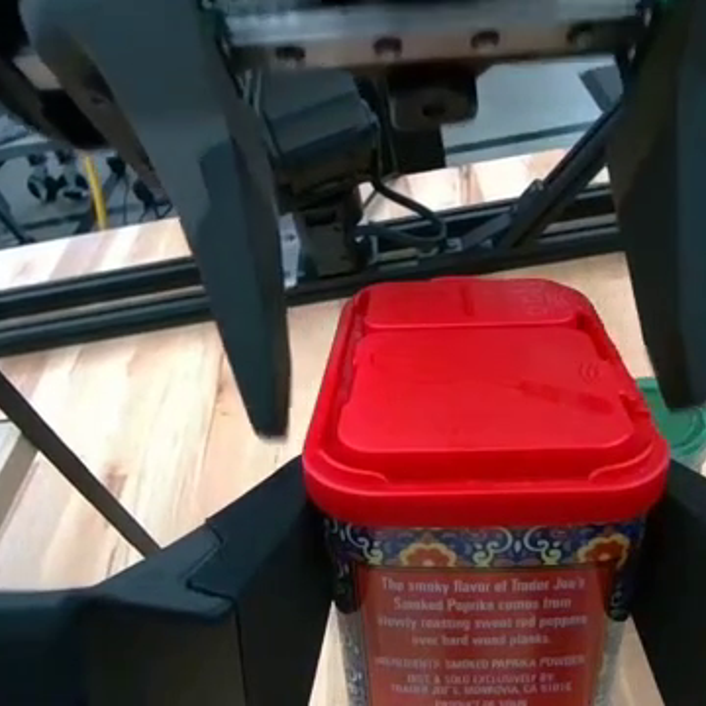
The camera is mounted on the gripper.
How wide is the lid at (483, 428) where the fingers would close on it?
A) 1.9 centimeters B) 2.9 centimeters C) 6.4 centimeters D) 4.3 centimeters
D

